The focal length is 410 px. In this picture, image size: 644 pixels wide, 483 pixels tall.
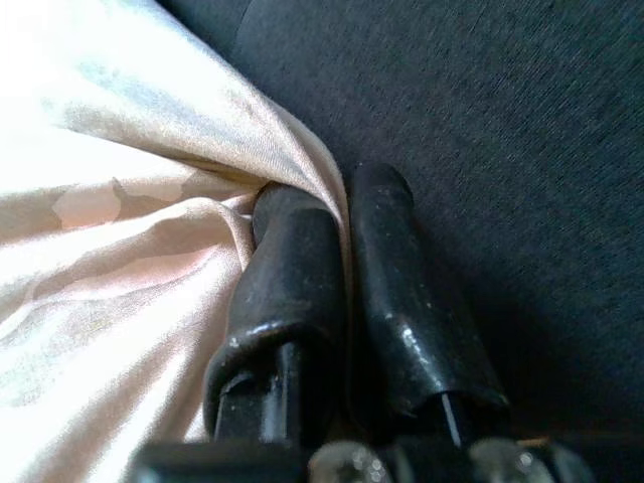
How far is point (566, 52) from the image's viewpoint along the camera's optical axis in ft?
0.346

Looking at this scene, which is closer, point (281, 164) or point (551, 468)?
point (551, 468)

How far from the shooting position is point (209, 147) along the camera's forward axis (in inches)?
3.68

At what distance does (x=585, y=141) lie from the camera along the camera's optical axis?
0.352 ft

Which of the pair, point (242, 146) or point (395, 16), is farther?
point (395, 16)

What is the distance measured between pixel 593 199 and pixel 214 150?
0.334ft

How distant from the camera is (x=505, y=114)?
0.393 ft

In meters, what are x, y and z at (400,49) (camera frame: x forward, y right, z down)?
(0.139, 0.028, -0.065)

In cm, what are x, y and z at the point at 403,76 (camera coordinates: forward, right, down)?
(14.0, 2.9, -5.6)

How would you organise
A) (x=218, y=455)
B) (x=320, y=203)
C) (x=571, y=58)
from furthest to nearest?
(x=571, y=58)
(x=320, y=203)
(x=218, y=455)

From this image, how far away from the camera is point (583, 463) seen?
0.052 m

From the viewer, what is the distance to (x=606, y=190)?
0.107 m

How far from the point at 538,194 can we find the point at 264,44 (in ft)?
0.426

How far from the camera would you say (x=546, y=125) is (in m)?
0.113

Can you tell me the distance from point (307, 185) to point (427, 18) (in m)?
0.079

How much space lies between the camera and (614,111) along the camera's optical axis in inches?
3.99

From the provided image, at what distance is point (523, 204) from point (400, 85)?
58mm

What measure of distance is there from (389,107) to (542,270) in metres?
0.075

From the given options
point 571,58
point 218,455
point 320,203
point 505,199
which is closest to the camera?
point 218,455

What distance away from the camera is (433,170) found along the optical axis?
139 millimetres

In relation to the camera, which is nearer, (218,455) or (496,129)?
(218,455)

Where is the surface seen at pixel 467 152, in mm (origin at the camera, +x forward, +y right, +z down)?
(130, 48, -27)

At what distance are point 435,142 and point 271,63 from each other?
85 mm
